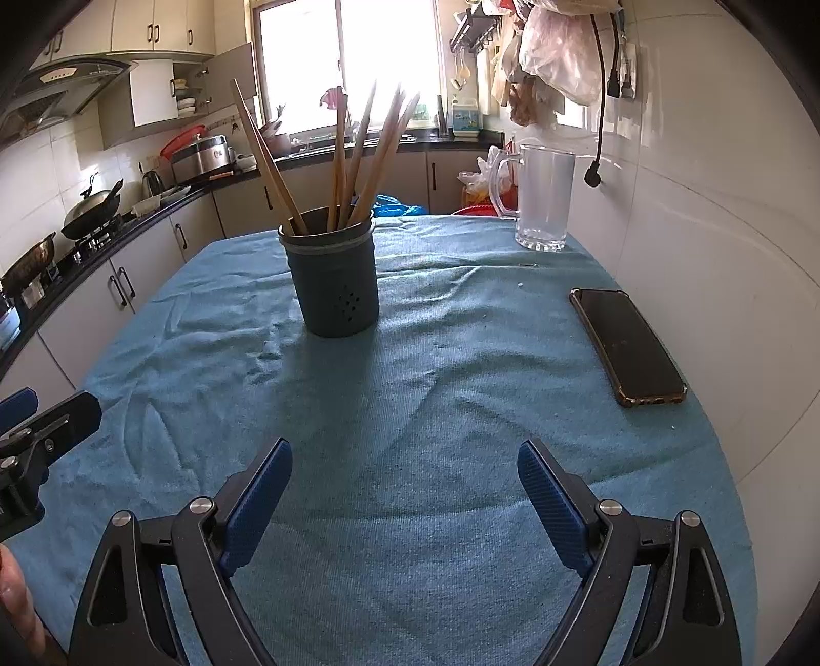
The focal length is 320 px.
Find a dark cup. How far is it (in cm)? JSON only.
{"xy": [331, 267], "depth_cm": 23.4}
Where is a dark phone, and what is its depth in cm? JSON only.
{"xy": [641, 371], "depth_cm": 21.3}
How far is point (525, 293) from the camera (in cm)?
32.0
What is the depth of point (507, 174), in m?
0.984
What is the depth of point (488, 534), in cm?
14.8
